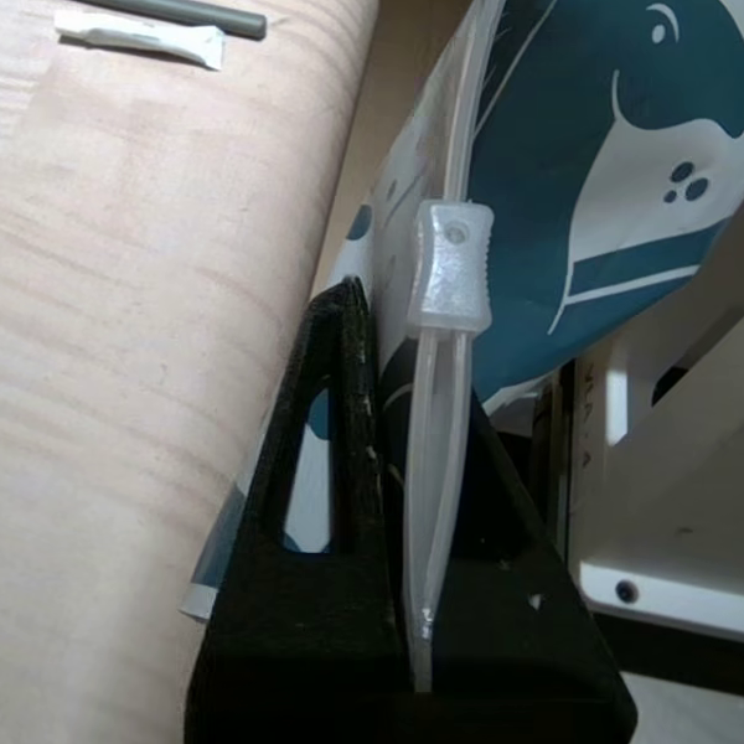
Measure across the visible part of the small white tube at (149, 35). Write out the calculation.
True span ≈ 7.5 cm
Edge pixels: (55, 18), (223, 49)
Span in the image = √((223 − 55)² + (49 − 18)²) = 171 px
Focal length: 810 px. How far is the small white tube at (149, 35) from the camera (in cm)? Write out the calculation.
Distance = focal length × true span / span in the image = 810 × 7.5 / 171 = 35.5 cm
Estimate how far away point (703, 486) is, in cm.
32.0
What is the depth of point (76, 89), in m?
0.34
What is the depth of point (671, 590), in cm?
40.3
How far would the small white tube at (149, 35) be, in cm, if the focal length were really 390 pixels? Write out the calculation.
Distance = focal length × true span / span in the image = 390 × 7.5 / 171 = 17.1 cm
